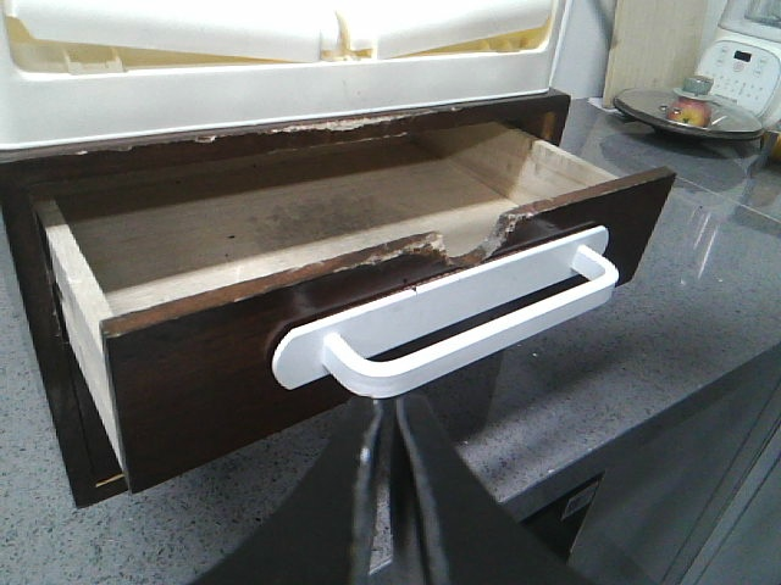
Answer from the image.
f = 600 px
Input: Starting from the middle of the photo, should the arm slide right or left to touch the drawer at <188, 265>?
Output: Left.
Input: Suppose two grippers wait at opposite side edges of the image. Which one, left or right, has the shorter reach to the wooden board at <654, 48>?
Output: Right.
